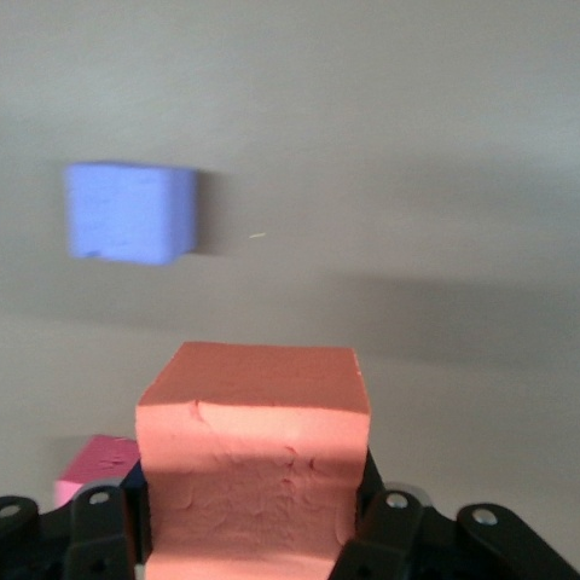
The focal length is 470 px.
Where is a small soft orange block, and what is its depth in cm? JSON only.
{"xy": [253, 434], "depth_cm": 11.9}
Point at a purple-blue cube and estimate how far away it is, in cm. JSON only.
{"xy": [132, 212], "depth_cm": 28.5}
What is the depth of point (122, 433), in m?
0.405
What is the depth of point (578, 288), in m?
0.333
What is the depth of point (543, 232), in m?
0.324
